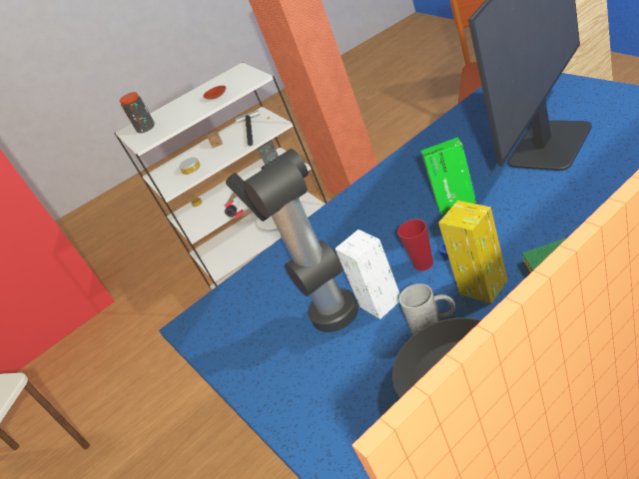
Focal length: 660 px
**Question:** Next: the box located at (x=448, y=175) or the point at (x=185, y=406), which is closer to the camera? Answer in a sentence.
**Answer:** In the comparison between the box located at (x=448, y=175) and the point at (x=185, y=406), the closer to the camera is the box located at (x=448, y=175).

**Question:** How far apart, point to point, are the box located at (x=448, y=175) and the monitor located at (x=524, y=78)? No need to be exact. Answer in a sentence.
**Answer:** The distance from the box located at (x=448, y=175) to the monitor located at (x=524, y=78) is 0.3 m.

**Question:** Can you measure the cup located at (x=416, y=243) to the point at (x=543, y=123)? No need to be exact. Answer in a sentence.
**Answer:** The Euclidean distance from the cup located at (x=416, y=243) to the point at (x=543, y=123) measures 0.5 m.

